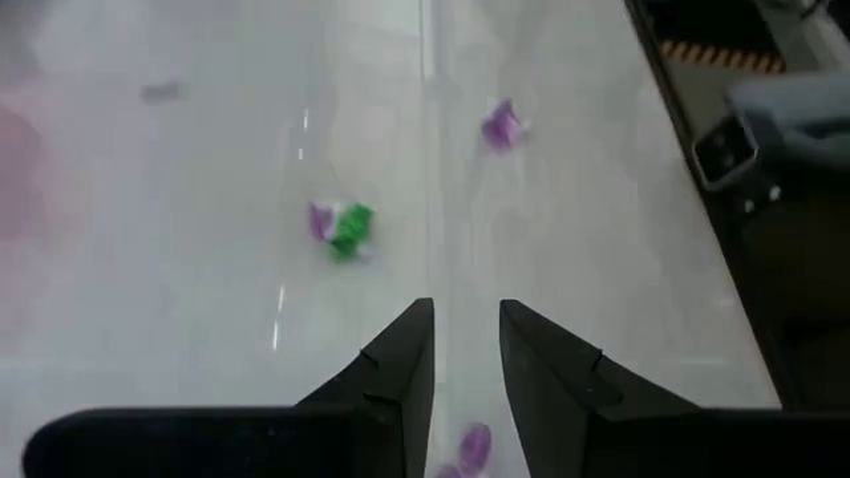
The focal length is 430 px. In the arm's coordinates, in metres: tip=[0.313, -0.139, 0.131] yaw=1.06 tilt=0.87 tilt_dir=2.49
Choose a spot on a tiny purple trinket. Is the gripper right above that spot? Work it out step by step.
Tiny purple trinket: pixel (502, 128)
Spot straight below the gripper: (407, 402)
Error right in the image ≈ 0.062 m
Error up in the image ≈ 0.188 m
Image right, in the arm's axes = (cos(yaw), sin(yaw)) = (cos(1.06), sin(1.06)) = (0.489, 0.872)
Image up, in the arm's axes = (-sin(yaw), cos(yaw)) = (-0.872, 0.489)
Move = error right × image right + error up × image up = 0.062 × (0.489, 0.872) + 0.188 × (-0.872, 0.489) = (-0.134, 0.146) m
Target = tip + move = (0.313, -0.139) + (-0.134, 0.146) = (0.179, 0.007) m
Length of the move = √((-0.134)² + 0.146²) = 0.198 m
Lined up (within 0.02 m)? 0.198 ≥ 0.02, so no
